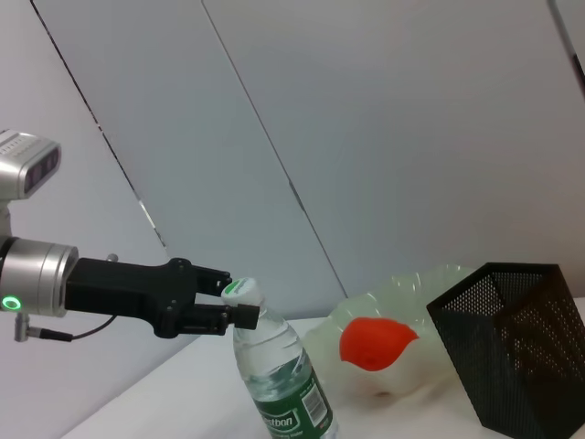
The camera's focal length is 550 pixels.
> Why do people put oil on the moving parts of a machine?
Oil reduces friction and wear between the parts.
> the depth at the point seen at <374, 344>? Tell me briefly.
Roughly 0.550 m.
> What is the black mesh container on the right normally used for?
Holding pens and small desk items
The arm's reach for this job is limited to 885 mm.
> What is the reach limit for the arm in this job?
The arm's reach is limited to 885 mm.
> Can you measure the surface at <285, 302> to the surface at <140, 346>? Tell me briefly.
0.306 m
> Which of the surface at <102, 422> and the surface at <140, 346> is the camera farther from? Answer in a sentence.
It would be the surface at <140, 346>.
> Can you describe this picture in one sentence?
A robot arm with a black gripper is at the top of a clear plastic bottle with a green label, next to a red object, a pale green wavy-edged item and a black mesh container on a white surface.
